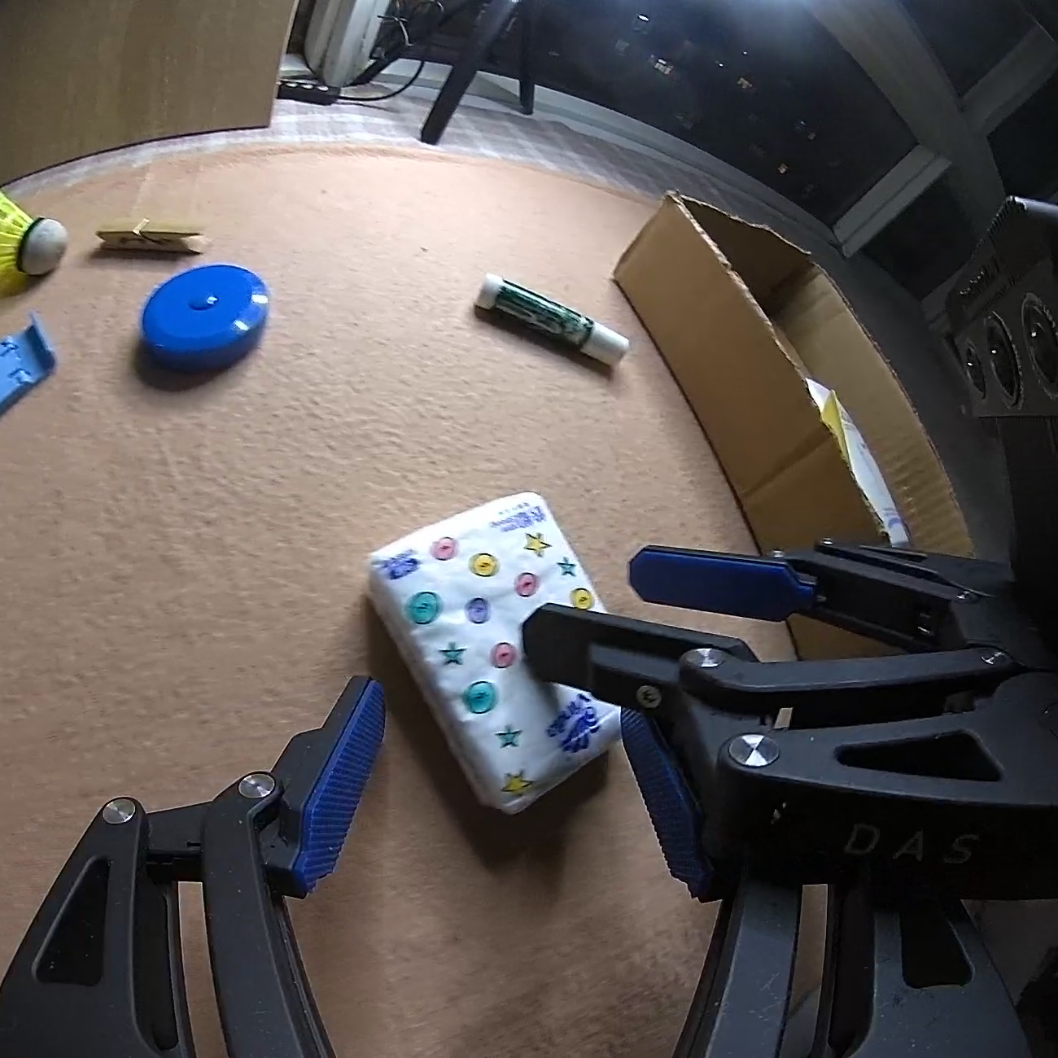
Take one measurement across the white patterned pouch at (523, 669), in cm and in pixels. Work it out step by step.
Actual size ≈ 7.3 cm
Endpoints: (443, 521), (577, 769)
Apparent size = √((577 - 443)² + (769 - 521)²) = 282 px
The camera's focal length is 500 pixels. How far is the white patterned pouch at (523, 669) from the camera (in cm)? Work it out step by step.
Depth = focal length · actual size / apparent size = 500 · 7.3 / 282 = 12.9 cm
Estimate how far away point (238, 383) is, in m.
0.15
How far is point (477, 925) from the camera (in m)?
0.12
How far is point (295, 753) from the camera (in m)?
0.09
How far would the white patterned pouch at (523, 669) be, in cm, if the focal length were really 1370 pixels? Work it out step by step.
Depth = focal length · actual size / apparent size = 1370 · 7.3 / 282 = 35.5 cm
